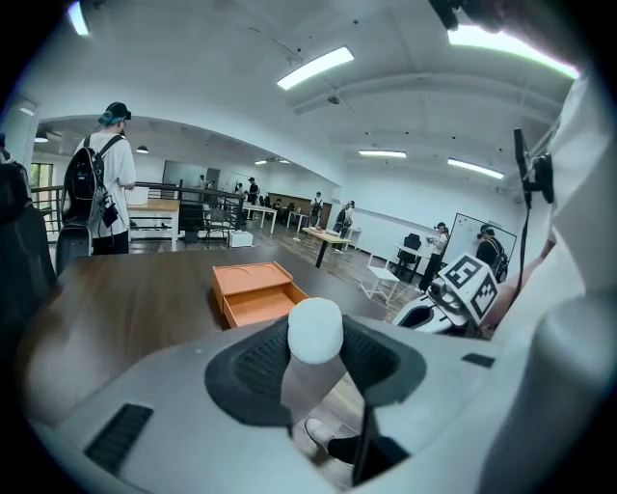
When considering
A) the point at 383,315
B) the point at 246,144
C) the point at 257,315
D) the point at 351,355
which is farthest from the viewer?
the point at 246,144

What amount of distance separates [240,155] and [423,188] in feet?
22.681

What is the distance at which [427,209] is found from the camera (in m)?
3.794

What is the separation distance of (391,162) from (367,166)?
0.916 metres

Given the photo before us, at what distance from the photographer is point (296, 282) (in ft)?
2.162

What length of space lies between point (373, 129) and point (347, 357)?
14.910 ft

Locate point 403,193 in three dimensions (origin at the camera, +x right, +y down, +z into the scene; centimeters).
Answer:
(308.2, -180.2, 419.9)

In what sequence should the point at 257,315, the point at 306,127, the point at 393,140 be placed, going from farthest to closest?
the point at 306,127 > the point at 393,140 > the point at 257,315

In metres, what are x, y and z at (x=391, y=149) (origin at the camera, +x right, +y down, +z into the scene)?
(2.413, -2.928, 3.510)

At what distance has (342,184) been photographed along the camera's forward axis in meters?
5.508

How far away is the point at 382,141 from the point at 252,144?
3446 millimetres

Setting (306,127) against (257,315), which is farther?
(306,127)

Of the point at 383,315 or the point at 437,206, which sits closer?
the point at 383,315

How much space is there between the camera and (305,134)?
140.45 inches

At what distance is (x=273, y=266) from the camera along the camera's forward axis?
0.586 meters

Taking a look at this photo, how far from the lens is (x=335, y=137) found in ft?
12.669

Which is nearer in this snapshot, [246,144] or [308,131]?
[246,144]

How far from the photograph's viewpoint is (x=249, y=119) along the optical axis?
2425mm

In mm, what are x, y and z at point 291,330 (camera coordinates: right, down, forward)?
(-14, 61, 99)

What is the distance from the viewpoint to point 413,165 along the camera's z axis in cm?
381.6

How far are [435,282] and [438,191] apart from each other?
5335 mm

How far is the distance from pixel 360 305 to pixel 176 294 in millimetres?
693

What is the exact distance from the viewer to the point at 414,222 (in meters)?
4.100
